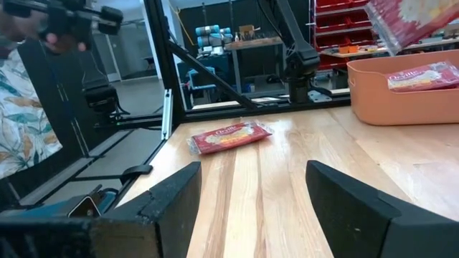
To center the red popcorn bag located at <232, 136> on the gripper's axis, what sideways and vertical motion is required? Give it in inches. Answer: 0.3 to the left and 5.3 down
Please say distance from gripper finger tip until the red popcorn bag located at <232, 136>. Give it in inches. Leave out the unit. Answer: 15.6
